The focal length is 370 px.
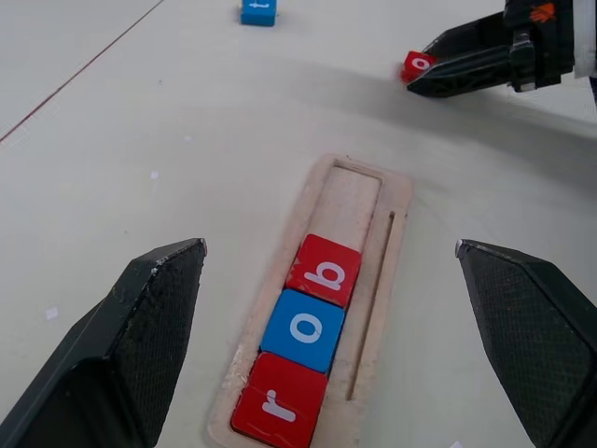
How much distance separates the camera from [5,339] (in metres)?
0.156

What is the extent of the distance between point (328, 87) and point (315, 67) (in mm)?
26

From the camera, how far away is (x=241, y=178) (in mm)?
218

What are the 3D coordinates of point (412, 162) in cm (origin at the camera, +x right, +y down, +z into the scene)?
(7.5, -4.2, 24.0)

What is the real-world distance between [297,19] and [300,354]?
294 mm

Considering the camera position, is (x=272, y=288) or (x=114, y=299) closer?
(x=114, y=299)

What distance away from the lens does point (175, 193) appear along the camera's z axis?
0.208 metres

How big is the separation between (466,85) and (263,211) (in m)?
0.179

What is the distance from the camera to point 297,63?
288 mm

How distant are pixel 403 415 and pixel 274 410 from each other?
56 mm

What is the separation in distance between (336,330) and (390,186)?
0.329 ft

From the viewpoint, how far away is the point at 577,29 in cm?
21.8

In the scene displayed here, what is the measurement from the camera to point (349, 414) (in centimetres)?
14.8

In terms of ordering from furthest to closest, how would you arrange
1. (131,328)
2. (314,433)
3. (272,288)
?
1. (272,288)
2. (314,433)
3. (131,328)

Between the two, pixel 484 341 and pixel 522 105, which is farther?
pixel 522 105

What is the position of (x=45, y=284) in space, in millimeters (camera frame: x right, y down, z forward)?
(-120, 27, 172)

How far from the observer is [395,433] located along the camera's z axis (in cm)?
15.0

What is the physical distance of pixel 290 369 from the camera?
151 millimetres

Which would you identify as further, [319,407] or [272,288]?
[272,288]

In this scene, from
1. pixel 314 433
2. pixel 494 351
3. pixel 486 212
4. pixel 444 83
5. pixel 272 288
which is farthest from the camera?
pixel 444 83

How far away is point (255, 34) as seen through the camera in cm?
30.7

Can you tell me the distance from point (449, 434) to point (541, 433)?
3.74 inches

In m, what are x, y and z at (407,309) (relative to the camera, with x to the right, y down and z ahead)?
(0.054, 0.041, 0.182)
